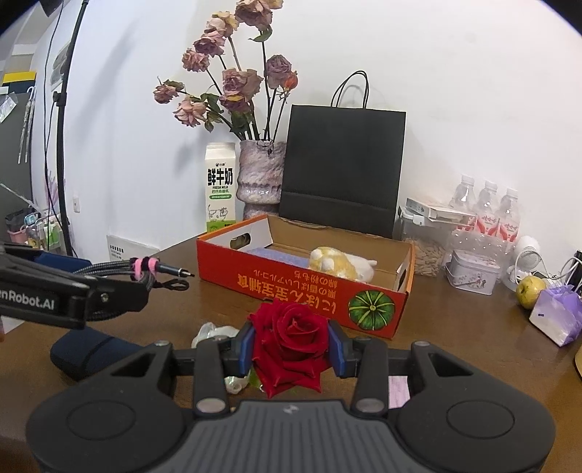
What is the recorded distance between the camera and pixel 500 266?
497 millimetres

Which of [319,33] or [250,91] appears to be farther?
[319,33]

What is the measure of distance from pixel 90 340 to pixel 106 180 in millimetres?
1097

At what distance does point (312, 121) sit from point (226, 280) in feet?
1.214

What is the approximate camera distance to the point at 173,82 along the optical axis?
1.702 feet

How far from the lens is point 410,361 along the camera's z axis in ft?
0.284

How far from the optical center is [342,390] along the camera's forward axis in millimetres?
238

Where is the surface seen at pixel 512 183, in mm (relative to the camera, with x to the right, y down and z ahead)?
(526, -187, 465)

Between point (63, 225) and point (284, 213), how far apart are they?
2.216ft

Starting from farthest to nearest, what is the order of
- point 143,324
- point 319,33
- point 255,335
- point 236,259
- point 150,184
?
point 150,184 > point 319,33 > point 236,259 > point 143,324 > point 255,335

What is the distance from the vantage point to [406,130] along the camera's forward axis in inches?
21.09

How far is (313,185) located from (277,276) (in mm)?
273

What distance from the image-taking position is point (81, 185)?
1.099m

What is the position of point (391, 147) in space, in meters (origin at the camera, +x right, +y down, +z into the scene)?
(0.189, -0.219, 0.459)

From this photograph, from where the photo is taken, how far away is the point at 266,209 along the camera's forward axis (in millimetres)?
619

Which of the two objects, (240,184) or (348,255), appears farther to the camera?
(240,184)

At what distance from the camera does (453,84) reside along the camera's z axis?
0.443m
